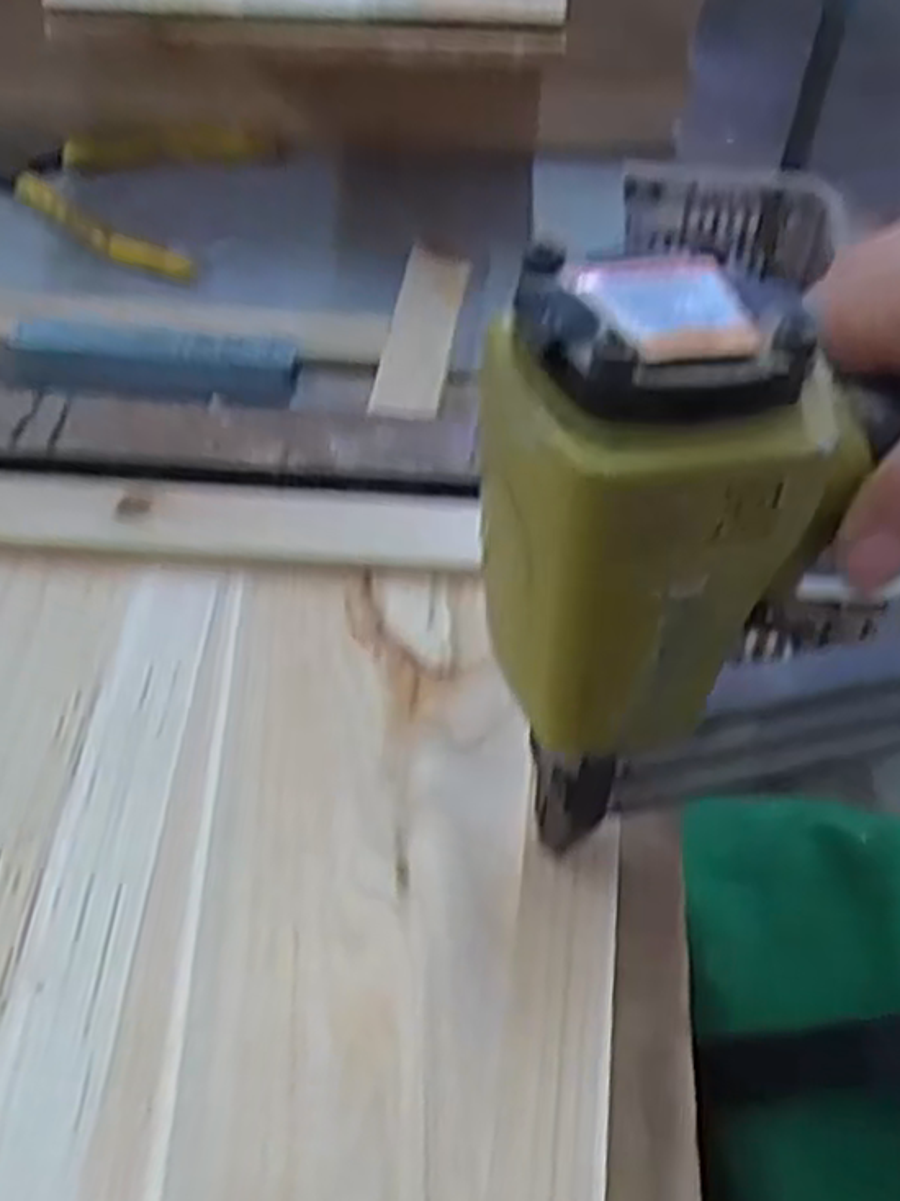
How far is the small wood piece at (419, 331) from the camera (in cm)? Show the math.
Edge pixels: (442, 253), (400, 418)
Physical size ≈ 7.2 cm
Size in the image = √((442 - 400)² + (418 - 253)²) = 170 px
Focal length ≈ 1150 px
Depth = focal length × physical size / size in the image = 1150 × 7.2 / 170 = 48.7 cm
